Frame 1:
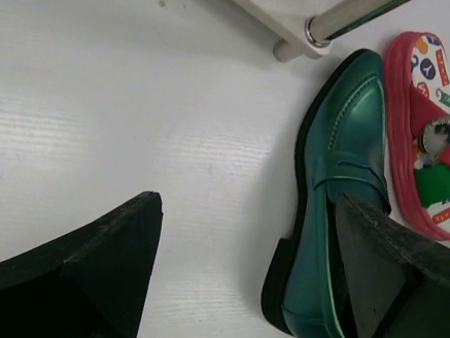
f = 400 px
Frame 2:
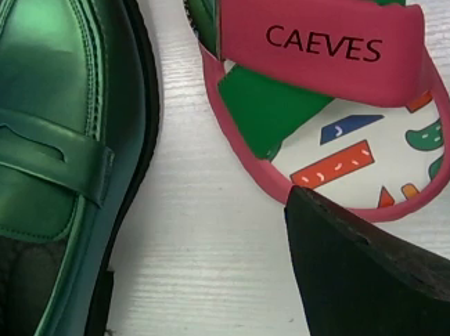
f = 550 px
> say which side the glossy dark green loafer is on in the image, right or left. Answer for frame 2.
left
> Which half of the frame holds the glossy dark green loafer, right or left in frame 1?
right
